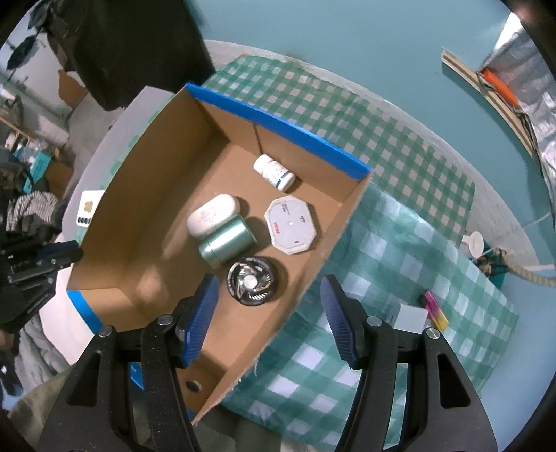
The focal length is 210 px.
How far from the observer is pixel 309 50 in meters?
0.588

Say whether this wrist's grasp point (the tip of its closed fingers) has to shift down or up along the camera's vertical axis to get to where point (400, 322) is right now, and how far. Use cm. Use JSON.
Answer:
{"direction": "down", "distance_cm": 8.5}

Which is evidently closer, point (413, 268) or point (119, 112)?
point (413, 268)

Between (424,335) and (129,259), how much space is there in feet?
1.175

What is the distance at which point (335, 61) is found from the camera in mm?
577

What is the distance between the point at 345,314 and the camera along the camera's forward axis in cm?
8.1

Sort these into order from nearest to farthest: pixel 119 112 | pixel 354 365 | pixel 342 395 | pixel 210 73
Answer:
pixel 354 365 < pixel 342 395 < pixel 210 73 < pixel 119 112

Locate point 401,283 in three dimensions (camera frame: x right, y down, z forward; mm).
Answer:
(179, 80, 245)

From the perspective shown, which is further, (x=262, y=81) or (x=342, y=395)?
(x=262, y=81)

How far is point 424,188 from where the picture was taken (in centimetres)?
59.1

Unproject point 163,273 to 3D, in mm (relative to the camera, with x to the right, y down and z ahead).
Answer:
(-153, 70, 278)

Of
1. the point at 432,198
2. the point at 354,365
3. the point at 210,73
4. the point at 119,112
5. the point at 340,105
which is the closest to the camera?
the point at 354,365

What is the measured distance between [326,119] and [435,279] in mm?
611

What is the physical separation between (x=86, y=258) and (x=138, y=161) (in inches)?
5.58

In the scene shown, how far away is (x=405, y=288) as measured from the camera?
24.3cm

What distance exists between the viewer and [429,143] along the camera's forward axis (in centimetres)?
59.2

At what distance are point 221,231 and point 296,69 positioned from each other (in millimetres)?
802

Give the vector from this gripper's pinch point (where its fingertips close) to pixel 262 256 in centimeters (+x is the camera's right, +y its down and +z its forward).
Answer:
(-1.0, 0.3, 14.0)

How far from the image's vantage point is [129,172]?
20.8 cm

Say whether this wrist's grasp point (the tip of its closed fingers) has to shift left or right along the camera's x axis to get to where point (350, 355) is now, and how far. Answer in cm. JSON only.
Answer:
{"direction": "right", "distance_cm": 2.9}

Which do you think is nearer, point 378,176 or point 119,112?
point 378,176

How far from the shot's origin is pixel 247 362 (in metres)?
0.157

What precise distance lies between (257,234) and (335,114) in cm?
59.4

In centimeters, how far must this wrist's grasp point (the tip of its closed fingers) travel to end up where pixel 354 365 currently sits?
7.5

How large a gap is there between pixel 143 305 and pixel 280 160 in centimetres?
29.2

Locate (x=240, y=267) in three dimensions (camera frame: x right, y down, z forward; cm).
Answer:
(-3.3, 4.9, 24.2)

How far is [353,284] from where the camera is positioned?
25.3 centimetres
